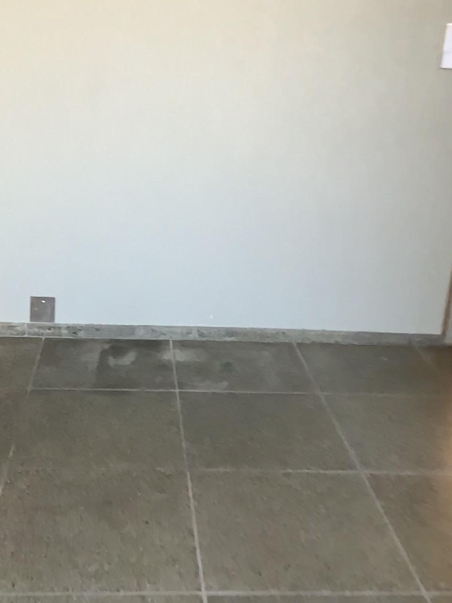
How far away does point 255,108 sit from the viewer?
3.86 metres

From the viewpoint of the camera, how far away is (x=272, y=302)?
424 centimetres

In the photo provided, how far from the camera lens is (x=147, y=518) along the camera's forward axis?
2.64 meters

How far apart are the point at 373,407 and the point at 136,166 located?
1674 millimetres

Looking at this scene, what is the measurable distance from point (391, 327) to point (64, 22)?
240cm

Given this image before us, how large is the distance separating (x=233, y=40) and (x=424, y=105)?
1045 millimetres

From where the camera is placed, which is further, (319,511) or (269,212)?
(269,212)

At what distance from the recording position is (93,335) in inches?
163

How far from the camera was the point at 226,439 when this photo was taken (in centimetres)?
321

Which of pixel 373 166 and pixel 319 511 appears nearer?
pixel 319 511

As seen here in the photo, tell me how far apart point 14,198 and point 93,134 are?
0.53m

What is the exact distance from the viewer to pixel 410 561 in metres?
2.54

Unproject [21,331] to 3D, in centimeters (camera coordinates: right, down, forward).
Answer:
(-111, 16, 409)

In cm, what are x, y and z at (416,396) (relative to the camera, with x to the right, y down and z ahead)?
(92, 46, 374)

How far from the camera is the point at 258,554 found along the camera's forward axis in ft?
8.25

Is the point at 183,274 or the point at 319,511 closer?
the point at 319,511

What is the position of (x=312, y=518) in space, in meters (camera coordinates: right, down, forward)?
(0.30, 0.76, 2.73)

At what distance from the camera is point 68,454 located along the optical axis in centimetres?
299

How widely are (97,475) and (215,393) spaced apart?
89 cm

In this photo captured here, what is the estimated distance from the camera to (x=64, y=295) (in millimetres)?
4077

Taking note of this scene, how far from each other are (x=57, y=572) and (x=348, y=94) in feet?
8.85
